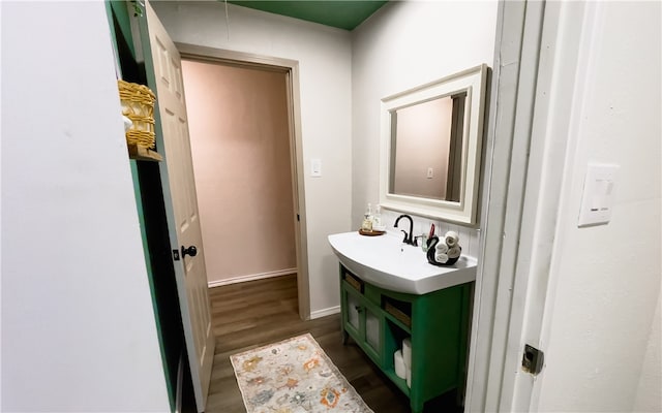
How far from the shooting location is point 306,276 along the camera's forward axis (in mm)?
2184

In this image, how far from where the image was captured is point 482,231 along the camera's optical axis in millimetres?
530

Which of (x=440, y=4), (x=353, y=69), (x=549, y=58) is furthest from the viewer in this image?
(x=353, y=69)

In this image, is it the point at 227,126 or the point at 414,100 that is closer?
the point at 414,100

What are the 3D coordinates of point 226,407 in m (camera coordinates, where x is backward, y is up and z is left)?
(-1.43, -1.11, 0.58)

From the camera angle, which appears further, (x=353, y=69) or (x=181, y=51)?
(x=353, y=69)

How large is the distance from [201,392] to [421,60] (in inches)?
85.8

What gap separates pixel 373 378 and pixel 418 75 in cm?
186

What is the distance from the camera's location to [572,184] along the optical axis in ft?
1.37

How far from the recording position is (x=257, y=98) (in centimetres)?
275

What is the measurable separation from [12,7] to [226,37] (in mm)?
1683

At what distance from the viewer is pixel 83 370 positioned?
1.30ft

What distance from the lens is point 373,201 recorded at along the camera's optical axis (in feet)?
6.62

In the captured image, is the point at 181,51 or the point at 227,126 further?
the point at 227,126

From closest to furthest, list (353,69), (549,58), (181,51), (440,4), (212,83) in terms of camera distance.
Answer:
(549,58) < (440,4) < (181,51) < (353,69) < (212,83)

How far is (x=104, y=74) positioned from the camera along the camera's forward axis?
40 cm

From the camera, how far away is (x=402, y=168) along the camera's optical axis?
1729mm

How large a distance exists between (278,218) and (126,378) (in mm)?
2658

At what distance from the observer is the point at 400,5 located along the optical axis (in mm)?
1591

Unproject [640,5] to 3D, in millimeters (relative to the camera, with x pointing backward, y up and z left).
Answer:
(-436, 337, -518)

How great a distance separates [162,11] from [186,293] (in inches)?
65.4

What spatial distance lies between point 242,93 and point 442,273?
254cm

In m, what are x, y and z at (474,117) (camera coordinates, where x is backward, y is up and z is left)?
(-1.25, 0.43, -0.69)
